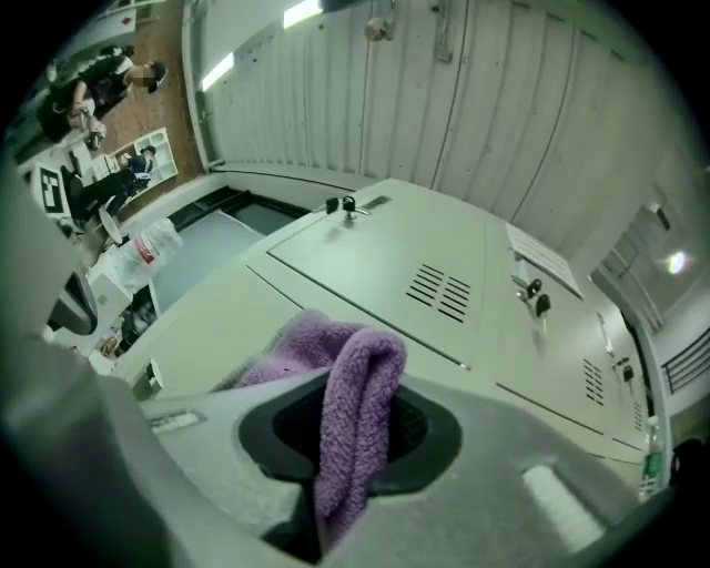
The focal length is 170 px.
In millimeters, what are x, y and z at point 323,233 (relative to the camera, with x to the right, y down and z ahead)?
(-48, -75, 236)

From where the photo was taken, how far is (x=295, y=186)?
1758mm

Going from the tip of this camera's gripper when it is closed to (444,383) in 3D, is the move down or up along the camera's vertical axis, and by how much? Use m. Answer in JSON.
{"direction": "down", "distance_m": 0.026}

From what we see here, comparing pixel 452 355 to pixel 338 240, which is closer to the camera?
pixel 452 355

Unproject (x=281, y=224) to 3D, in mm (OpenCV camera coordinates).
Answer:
(-892, -719, 1839)

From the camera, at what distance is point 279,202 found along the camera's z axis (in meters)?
2.080

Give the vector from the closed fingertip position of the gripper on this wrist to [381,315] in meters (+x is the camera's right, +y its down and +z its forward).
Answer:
(0.030, -0.025, 0.046)

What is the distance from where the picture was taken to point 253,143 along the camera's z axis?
1.965m

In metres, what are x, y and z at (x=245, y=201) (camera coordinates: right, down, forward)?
(-1.816, -1.378, 2.305)

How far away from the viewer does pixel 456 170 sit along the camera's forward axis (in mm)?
1072

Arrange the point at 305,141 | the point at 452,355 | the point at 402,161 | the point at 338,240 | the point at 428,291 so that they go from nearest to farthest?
the point at 452,355
the point at 428,291
the point at 338,240
the point at 402,161
the point at 305,141

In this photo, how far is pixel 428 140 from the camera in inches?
40.57

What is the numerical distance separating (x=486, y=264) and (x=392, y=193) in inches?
10.39

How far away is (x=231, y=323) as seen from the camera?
136 mm

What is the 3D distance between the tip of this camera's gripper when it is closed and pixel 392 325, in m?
0.059

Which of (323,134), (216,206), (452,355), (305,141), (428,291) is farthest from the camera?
(216,206)

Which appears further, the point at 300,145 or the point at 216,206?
the point at 216,206

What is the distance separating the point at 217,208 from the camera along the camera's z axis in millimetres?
2048

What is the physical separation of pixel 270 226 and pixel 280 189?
58.4 cm

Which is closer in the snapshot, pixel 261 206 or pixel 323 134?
pixel 323 134

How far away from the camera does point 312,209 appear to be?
1846 millimetres

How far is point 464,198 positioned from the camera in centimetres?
117.6

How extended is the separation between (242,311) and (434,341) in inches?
7.21

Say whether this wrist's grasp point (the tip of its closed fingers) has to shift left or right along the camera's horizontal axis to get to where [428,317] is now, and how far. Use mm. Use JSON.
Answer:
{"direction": "right", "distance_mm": 77}

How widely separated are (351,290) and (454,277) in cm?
12.9

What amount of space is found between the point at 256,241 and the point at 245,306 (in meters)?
1.703

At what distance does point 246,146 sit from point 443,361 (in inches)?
144.45
